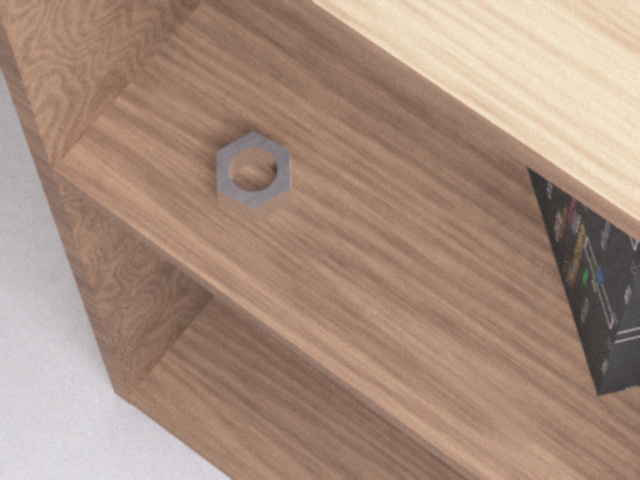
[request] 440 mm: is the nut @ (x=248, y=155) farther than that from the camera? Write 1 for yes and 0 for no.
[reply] 1
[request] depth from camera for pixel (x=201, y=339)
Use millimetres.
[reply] 1011 mm
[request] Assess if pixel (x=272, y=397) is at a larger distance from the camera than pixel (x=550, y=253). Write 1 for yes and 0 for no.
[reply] 1
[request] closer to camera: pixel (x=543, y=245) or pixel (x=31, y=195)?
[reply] Pixel (x=543, y=245)
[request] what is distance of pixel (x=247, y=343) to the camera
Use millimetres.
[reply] 1010 mm
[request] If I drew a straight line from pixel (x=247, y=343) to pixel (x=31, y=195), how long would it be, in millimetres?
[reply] 136 mm
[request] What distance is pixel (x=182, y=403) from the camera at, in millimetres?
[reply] 999 mm
